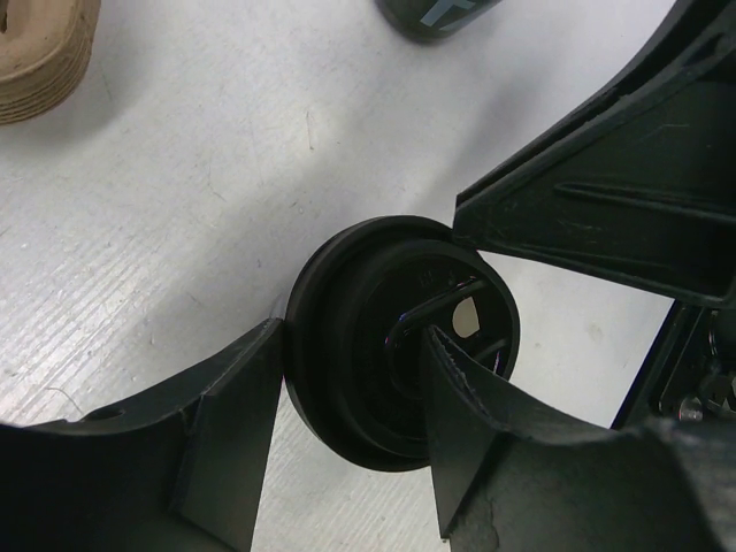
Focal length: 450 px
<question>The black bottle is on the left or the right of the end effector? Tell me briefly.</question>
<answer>Right, judging by the image.</answer>
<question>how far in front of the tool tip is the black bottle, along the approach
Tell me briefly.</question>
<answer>Looks like 0.194 metres.</answer>
